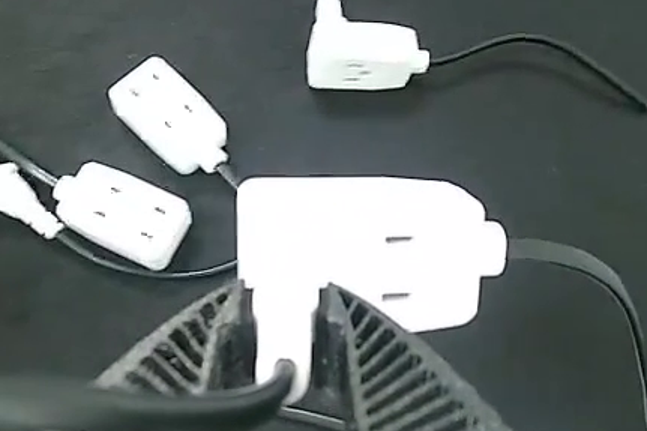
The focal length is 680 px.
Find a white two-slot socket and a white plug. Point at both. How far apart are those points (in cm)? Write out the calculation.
White two-slot socket: pixel (117, 210), depth ≈ 27.8 cm
White plug: pixel (352, 54), depth ≈ 31.2 cm
Difference across the image ≈ 12.0 cm
Depth difference = 31.2 − 27.8 = 3.4 cm
Straight-line distance = √(difference across the image² + depth difference²) = √(12.0² + 3.4²) = 12.5 cm
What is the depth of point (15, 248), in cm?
28.8
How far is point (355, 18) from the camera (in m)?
0.341
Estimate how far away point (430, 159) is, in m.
0.322
